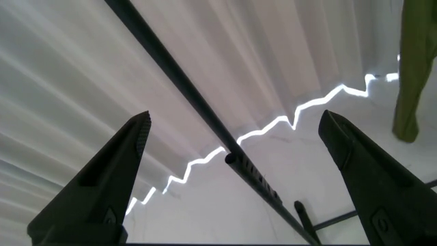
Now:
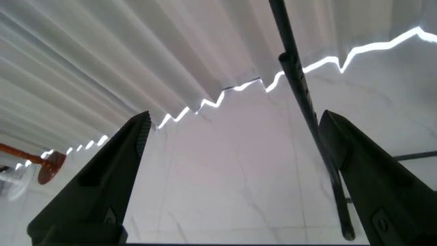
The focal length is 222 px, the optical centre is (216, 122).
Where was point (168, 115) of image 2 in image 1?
[134, 199]
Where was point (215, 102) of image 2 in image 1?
[182, 178]
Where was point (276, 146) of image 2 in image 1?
[251, 215]
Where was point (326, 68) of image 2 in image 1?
[279, 127]
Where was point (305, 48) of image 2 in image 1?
[257, 113]
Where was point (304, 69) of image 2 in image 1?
[261, 132]
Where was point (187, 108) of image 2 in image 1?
[153, 188]
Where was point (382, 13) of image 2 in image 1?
[310, 77]
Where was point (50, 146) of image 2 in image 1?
out of view
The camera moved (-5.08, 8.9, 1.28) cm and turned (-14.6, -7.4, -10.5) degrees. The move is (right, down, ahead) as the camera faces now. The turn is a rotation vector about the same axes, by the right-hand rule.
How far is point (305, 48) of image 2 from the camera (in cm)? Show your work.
Match in image 1: (257, 113)
Lens distortion: small
Without the rotation = (257, 113) rotated by (14.6, 7.4, 10.5) degrees = (296, 65)
Shift in y = 65 − 48 = 17 px
Pixels from centre = 65 − 122 = -57 px
Depth = (focal length × move down − pixels from centre × move ahead) / shift = (222 × 8.9 − (-57) × 1.28) / 17 = (1975.8 − (-72.96)) / 17 = 2048.76 / 17 = 120.5 cm
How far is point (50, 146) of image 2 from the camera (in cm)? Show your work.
Match in image 1: out of view, so can't triangulate
Depth by eye ≈ 206.7 cm
